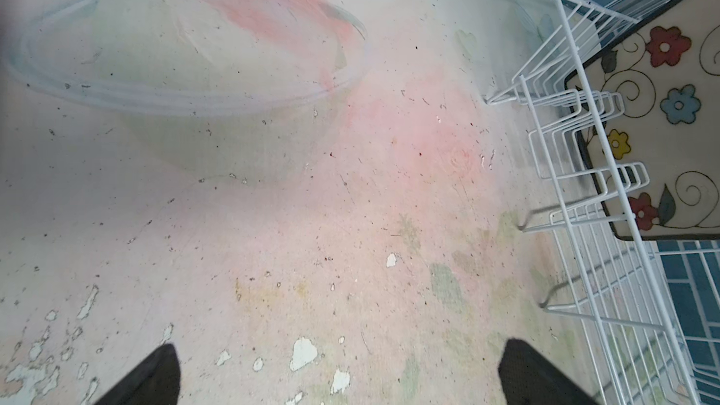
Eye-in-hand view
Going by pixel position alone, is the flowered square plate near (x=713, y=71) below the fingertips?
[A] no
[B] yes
A
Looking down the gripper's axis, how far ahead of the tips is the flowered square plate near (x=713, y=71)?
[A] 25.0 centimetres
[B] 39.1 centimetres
A
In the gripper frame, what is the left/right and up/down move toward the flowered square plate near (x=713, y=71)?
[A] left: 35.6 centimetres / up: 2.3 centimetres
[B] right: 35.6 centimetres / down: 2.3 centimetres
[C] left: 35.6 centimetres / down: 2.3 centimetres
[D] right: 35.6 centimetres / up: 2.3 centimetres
D
